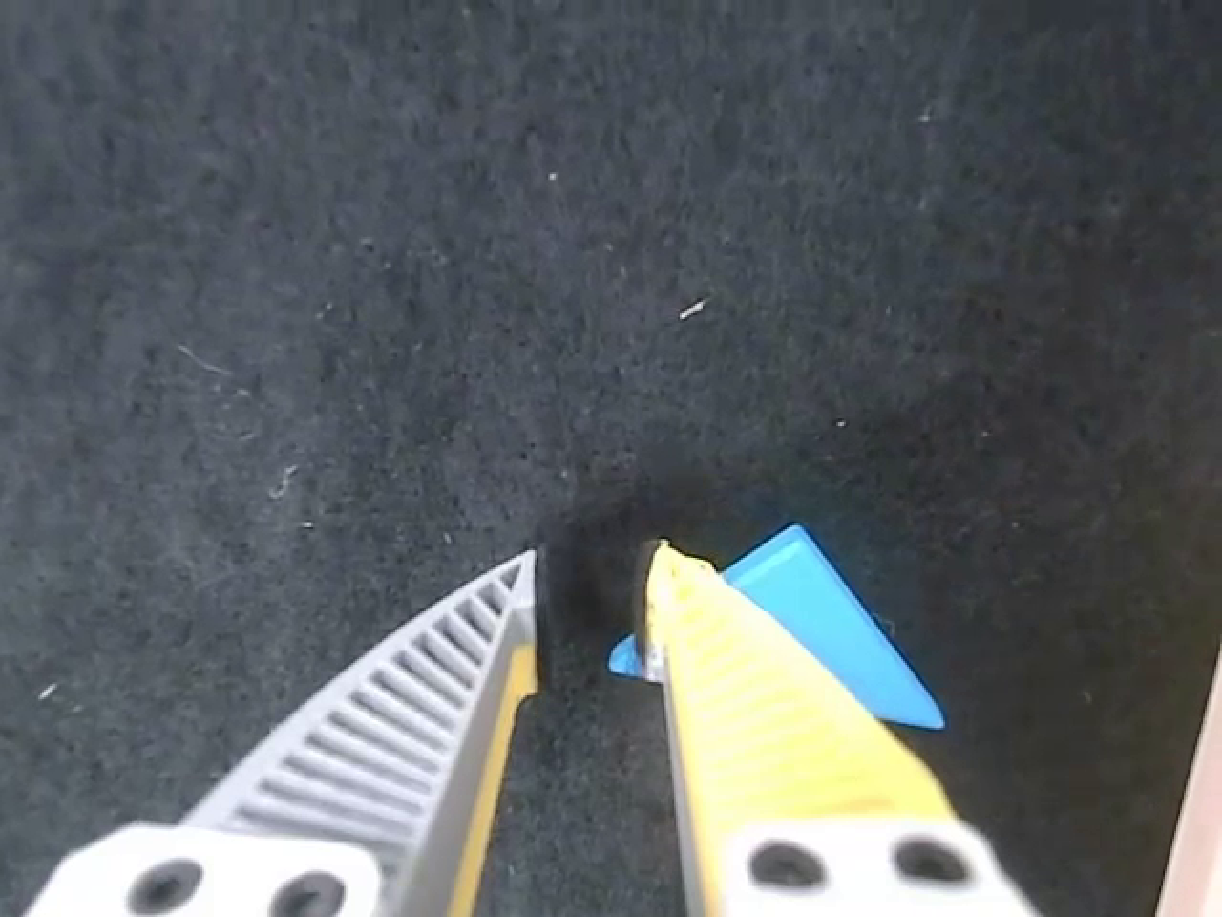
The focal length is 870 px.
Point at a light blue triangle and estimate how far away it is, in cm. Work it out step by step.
Pixel: (821, 619)
Edge pixels: (759, 547), (893, 721)
Span in the image = sqrt((893 - 759)**2 + (721 - 547)**2) = 220 px
Actual span ~ 3.2 cm
Distance = focal length * actual span / span in the image = 870 * 3.2 / 220 = 12.7 cm
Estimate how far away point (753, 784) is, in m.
0.09
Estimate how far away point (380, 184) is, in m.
0.12
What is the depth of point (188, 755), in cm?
13.8
